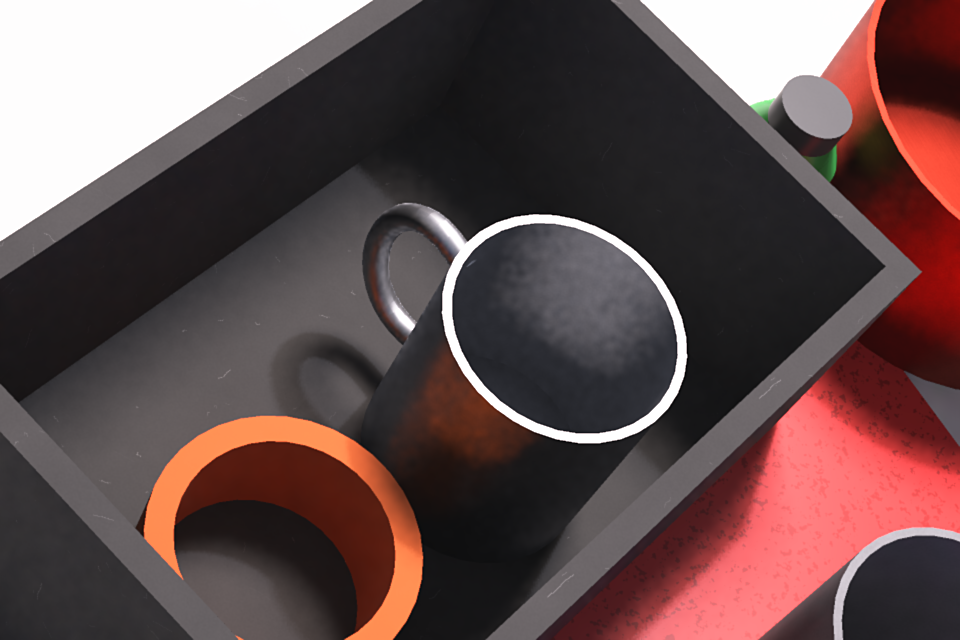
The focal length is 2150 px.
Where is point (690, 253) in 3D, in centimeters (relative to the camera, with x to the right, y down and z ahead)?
(8.2, -2.6, 83.7)

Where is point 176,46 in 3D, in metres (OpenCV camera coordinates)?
(-0.122, -0.110, 0.868)

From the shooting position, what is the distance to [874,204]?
85.7cm

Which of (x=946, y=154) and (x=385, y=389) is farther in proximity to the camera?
(x=946, y=154)

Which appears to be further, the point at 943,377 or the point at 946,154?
the point at 946,154

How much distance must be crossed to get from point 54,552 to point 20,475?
2.9cm

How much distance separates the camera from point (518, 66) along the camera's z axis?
84.5 centimetres

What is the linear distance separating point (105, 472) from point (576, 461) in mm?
169

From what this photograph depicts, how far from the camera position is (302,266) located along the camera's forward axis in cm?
83.1

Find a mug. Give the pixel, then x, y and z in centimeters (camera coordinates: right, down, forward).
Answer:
(539, 354), at (2.3, 1.3, 82.1)

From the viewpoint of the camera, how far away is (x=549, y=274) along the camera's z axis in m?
0.780

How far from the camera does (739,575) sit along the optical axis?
829 millimetres

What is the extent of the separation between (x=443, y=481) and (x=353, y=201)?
0.150 m

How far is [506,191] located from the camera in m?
0.881

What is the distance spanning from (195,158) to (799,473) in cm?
29.4

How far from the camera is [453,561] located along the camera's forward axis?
789mm

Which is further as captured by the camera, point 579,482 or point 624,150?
point 624,150

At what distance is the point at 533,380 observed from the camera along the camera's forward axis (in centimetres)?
83.4
